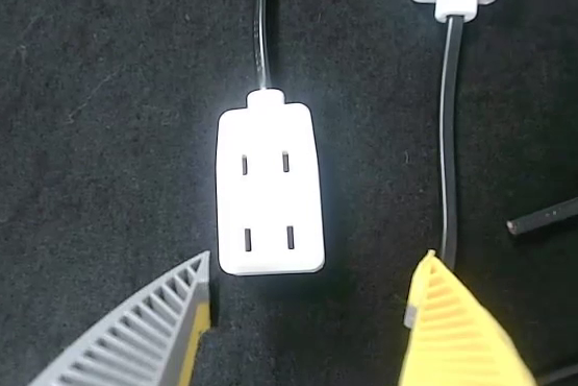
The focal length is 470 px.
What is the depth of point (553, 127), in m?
0.142
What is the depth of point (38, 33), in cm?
17.0
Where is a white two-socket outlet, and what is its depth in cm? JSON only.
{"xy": [267, 171], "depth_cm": 13.3}
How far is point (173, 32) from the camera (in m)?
0.163
